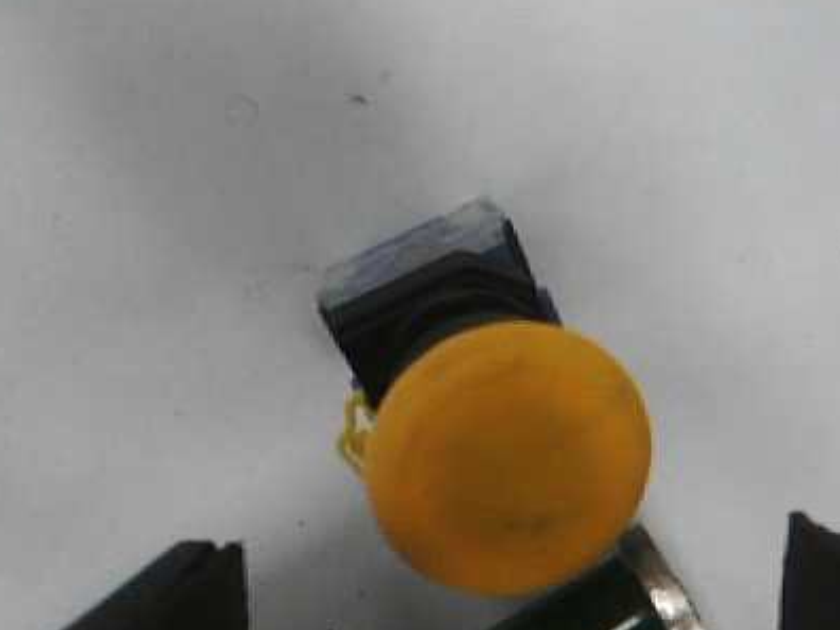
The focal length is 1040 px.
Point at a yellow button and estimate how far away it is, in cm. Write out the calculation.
Pixel: (510, 438)
Edge pixels: (368, 457), (650, 457)
Size in the image = 650 - 368 = 282 px
Physical size: about 3.8 cm
Depth = focal length * physical size / size in the image = 1040 * 3.8 / 282 = 14.0 cm
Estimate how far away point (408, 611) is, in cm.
22.4
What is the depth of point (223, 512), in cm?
20.8
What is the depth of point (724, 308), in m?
0.218
